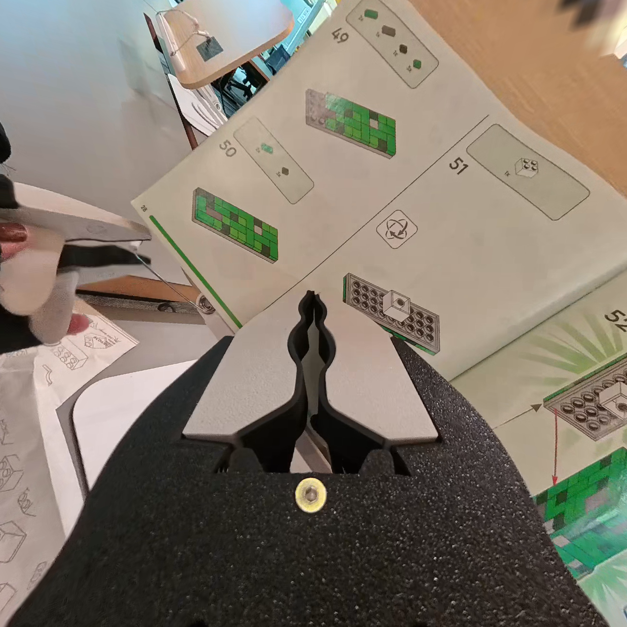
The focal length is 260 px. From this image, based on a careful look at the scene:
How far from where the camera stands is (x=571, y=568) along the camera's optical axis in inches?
4.52

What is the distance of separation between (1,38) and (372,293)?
0.549m

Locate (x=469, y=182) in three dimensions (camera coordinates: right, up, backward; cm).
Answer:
(7.5, 6.3, -12.6)

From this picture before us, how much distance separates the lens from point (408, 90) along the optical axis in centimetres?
13.0

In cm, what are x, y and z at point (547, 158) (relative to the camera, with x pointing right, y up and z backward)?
(10.8, 7.1, -12.1)

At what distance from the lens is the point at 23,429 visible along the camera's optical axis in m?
0.170

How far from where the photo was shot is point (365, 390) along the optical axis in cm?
7.5

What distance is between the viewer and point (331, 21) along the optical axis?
13.8cm

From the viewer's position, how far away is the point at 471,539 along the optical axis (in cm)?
4.4

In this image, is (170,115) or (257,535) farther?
(170,115)

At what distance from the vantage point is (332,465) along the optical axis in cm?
13.7

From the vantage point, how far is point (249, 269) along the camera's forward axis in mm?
139

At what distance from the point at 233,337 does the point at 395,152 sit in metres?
0.120

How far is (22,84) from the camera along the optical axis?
298 millimetres

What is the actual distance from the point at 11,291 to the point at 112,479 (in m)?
0.111

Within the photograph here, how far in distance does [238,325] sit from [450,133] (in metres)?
0.141

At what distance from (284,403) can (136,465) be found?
3.5 centimetres

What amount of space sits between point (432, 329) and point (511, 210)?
0.217ft

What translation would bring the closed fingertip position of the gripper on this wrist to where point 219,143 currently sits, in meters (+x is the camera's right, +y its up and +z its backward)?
(-0.052, 0.084, -0.002)

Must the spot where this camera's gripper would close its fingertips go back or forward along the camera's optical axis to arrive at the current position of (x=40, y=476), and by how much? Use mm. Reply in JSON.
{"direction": "forward", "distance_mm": 20}

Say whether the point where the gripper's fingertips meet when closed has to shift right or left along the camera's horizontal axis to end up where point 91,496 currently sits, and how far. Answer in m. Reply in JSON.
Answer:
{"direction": "left", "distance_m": 0.044}

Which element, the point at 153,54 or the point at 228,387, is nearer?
the point at 228,387

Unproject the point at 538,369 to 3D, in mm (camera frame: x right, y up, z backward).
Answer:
(104, -26, -122)

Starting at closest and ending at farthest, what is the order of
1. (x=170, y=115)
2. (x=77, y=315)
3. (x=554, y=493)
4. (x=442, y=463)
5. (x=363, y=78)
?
(x=442, y=463) < (x=554, y=493) < (x=363, y=78) < (x=77, y=315) < (x=170, y=115)

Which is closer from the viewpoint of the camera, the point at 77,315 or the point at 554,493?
the point at 554,493

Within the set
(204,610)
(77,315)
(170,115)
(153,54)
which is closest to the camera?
(204,610)

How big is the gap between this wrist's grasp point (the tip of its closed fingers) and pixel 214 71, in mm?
561
